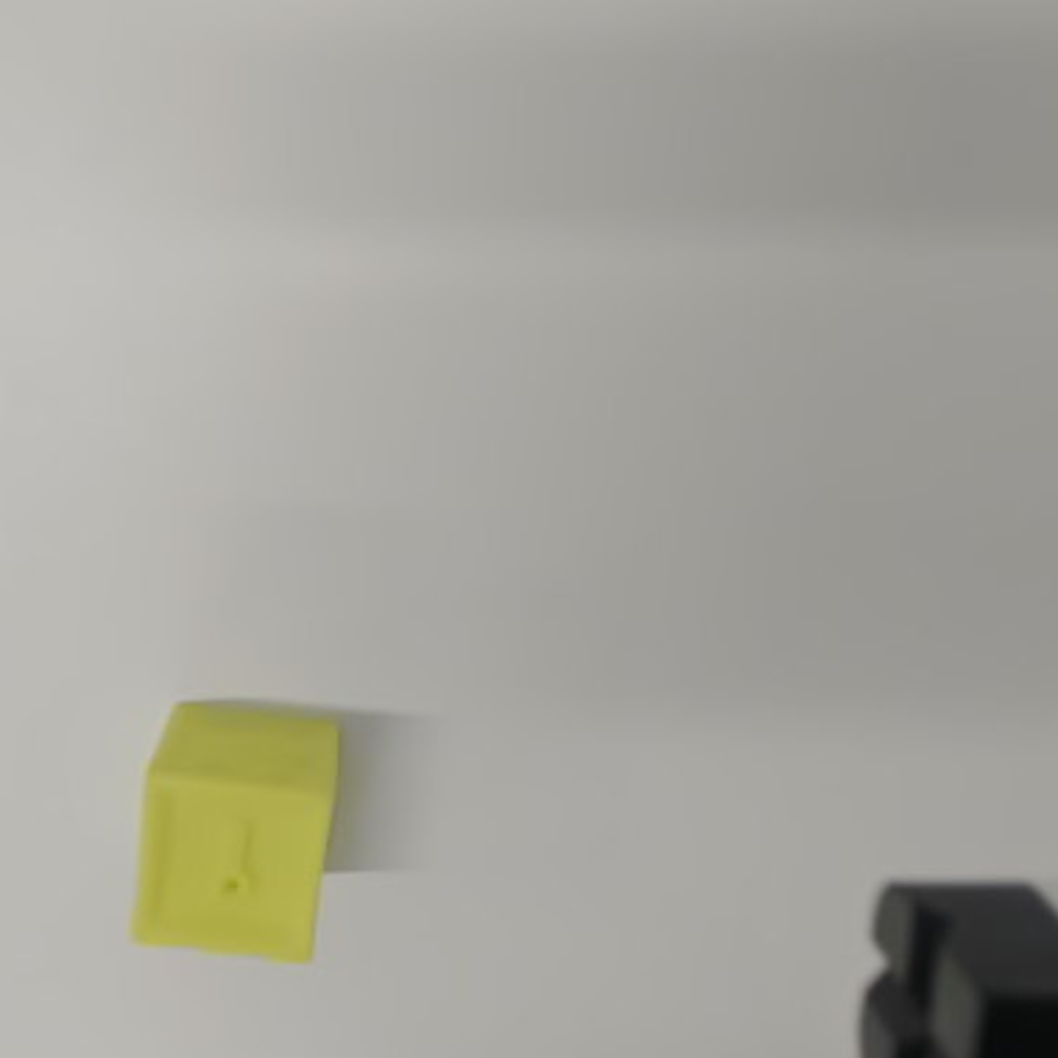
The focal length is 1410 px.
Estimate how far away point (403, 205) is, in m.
0.409
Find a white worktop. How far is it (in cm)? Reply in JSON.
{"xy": [249, 283], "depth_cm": 41.6}
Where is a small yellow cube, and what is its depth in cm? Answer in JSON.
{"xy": [233, 827], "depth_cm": 40.7}
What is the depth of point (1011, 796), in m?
0.448
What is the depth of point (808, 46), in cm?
39.3
